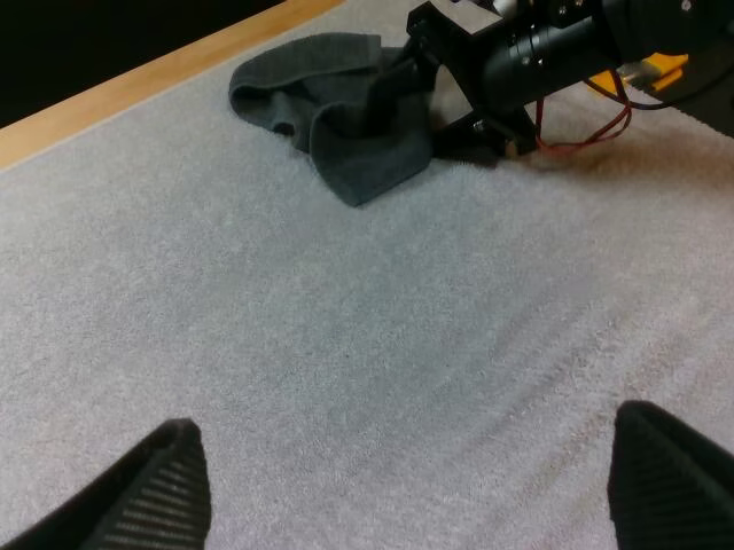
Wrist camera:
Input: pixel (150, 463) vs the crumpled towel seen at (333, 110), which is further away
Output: The crumpled towel seen at (333, 110) is further away.
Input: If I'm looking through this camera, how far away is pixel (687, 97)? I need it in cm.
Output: It's 65.9 cm away.
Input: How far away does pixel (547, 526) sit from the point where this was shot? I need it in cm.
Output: Roughly 41.0 cm from the viewpoint.
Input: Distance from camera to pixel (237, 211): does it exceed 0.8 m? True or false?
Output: False.
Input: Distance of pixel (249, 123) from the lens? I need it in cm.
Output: Roughly 63.5 cm.
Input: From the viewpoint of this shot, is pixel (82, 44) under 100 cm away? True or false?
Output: True.
